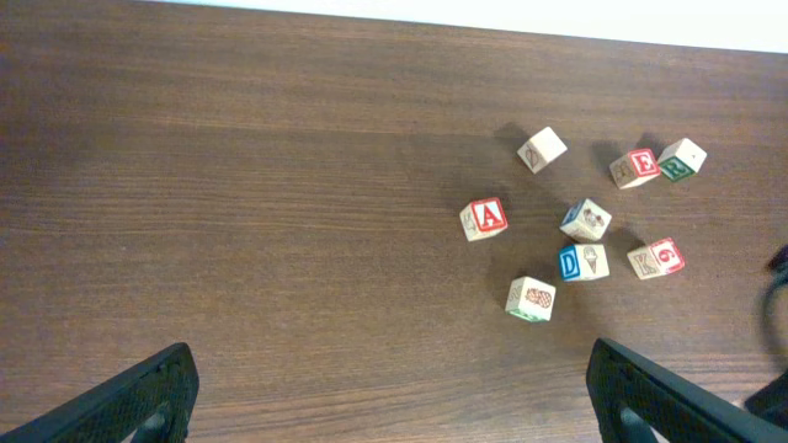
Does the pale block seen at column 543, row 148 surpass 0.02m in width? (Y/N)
Y
